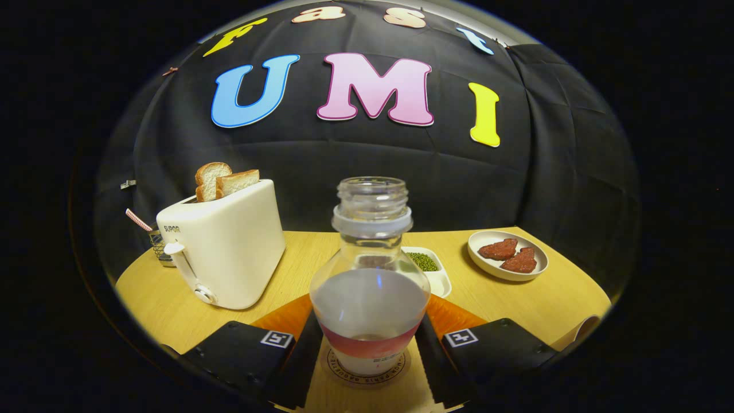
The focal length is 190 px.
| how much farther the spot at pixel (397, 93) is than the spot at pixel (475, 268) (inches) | 6 |
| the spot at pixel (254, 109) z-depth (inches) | 15 |
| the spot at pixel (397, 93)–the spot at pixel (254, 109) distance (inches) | 17 |
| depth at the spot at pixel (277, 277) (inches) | 10 |
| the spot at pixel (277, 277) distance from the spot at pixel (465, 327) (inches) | 11 |
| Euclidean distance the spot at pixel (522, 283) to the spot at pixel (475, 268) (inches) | 4 |
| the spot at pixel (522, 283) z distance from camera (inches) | 9 |
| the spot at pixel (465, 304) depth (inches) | 8 |
